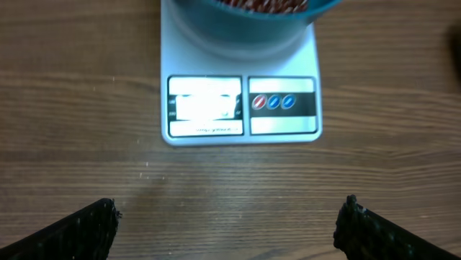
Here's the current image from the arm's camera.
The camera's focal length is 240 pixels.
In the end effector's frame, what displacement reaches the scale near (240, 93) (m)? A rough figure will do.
Right by 0.01 meters; up by 0.01 meters; forward by 0.14 meters.
